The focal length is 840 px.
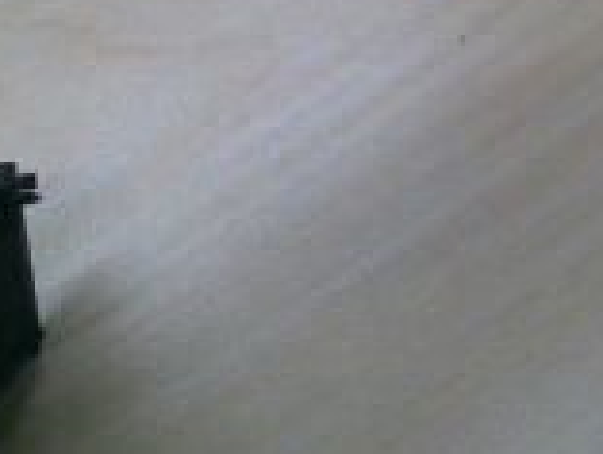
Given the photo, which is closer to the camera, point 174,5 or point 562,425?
point 562,425

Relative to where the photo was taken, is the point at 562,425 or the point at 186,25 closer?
the point at 562,425

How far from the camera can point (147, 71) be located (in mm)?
115

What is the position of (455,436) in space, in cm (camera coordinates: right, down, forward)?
(1.7, 2.3, 9.4)

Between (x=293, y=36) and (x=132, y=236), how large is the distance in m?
0.035

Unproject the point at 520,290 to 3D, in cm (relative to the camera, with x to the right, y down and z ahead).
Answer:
(2.6, 0.8, 10.0)

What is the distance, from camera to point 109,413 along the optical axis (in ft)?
0.322

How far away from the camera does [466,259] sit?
10.2cm

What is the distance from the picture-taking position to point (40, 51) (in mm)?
117

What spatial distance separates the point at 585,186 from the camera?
0.104 meters

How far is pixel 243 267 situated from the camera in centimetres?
10.3

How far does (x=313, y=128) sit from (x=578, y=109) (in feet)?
0.116

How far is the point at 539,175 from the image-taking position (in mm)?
105

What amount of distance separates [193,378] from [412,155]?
0.127ft

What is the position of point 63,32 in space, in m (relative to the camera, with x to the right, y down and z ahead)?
(-0.033, -0.028, 0.118)

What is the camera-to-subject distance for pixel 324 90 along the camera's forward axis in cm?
11.2

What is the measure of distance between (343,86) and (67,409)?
0.053 meters

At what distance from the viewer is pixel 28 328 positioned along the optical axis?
0.314ft

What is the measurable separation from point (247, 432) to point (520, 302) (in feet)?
0.115
